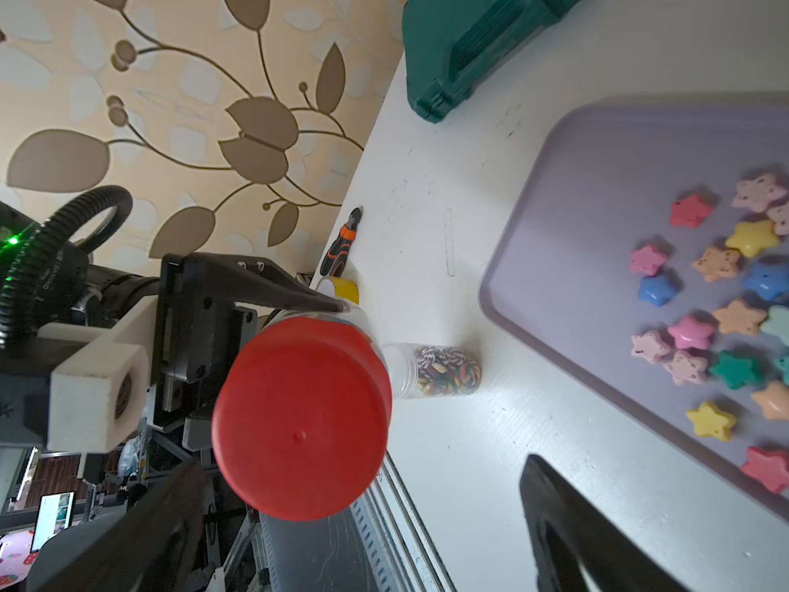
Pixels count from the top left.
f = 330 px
Q1. Ignore everything else; how wide is the red lid located at (304, 399), in millimetres? Roughly is fine. Write numbers in words.
A1. sixty-one millimetres

Q2. What's the depth to the red lid located at (304, 399), in millimetres? Roughly is fine. Write numbers in words.
A2. one hundred sixteen millimetres

